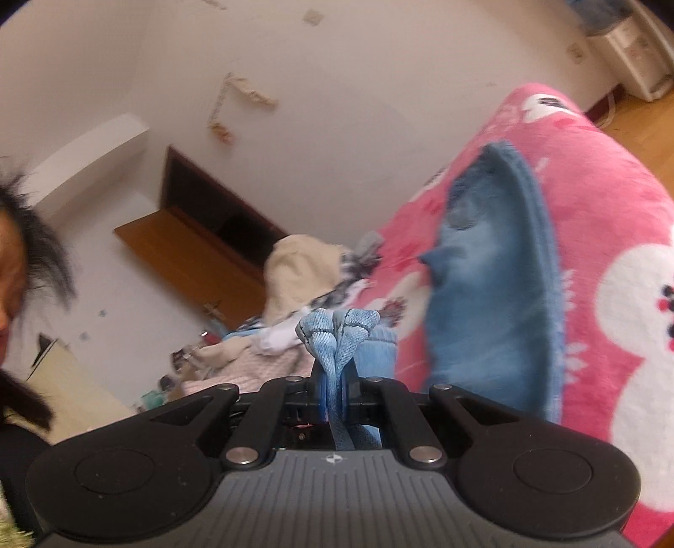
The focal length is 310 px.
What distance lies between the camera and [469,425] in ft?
0.214

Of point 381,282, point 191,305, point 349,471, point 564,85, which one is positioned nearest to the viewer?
point 349,471

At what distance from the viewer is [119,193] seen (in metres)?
2.452

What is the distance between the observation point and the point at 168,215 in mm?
2559

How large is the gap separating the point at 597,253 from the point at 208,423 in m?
0.305

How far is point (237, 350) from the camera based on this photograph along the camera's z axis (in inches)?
25.29

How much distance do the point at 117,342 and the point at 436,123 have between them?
267.9 cm

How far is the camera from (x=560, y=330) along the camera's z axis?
0.201 m

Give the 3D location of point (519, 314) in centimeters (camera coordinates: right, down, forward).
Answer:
(17.0, 2.4, 25.5)

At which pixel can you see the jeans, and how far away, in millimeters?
(492, 295), 309 millimeters

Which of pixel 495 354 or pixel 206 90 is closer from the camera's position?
pixel 495 354

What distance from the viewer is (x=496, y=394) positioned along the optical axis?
22.3 cm

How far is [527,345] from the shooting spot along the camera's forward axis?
224 mm

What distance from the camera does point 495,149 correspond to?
0.460 meters

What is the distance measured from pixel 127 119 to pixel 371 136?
207.1cm

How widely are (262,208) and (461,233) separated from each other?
199.6 centimetres

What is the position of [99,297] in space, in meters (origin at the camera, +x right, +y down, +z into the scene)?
(-1.985, 0.071, 2.116)

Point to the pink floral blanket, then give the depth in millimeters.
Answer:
(590, 177), 254 millimeters

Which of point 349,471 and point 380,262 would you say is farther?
point 380,262
